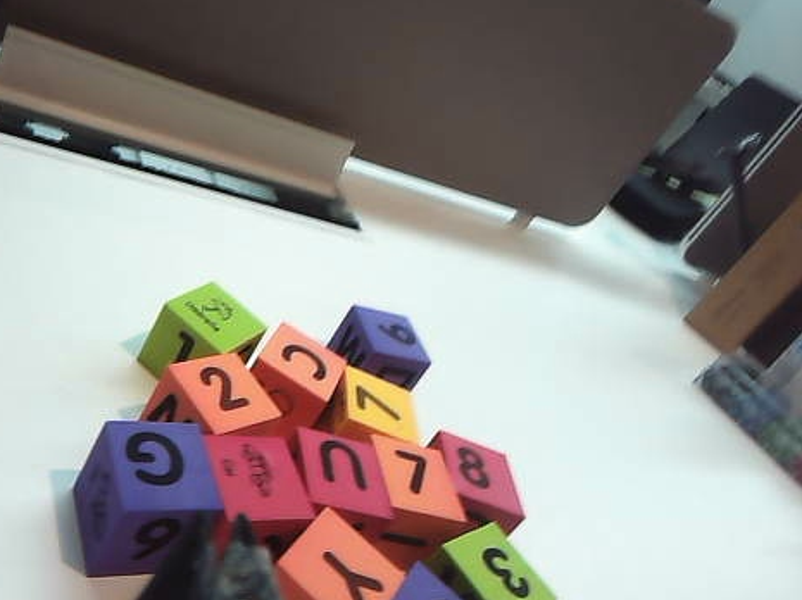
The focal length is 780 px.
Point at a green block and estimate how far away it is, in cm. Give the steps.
Pixel: (204, 323)
Endpoints: (146, 337), (255, 316)
Span in the image = sqrt((255 - 146)**2 + (337 - 316)**2) = 111 px
Physical span ~ 7.0 cm
Depth = focal length * physical span / span in the image = 780 * 7.0 / 111 = 49.2 cm
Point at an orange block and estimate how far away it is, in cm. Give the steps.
Pixel: (213, 392)
Endpoints: (154, 393), (266, 393)
Span in the image = 266 - 154 = 112 px
Physical span ~ 6.2 cm
Depth = focal length * physical span / span in the image = 780 * 6.2 / 112 = 43.2 cm
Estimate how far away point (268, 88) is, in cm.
81.5
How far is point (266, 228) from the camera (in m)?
0.718
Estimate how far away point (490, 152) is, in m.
0.948
